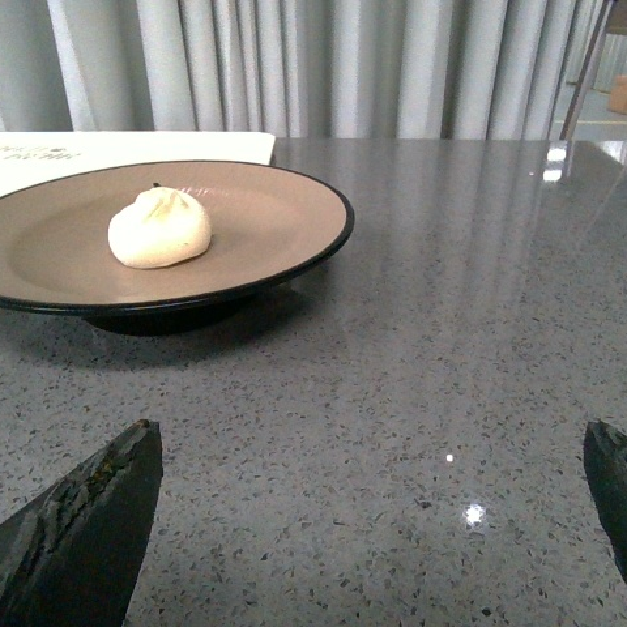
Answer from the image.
To reach the plate at x=29, y=251, the hand has to go left.
Counting only the direction the gripper points, the plate at x=29, y=251 is ahead of the jaw tips by 203 millimetres.
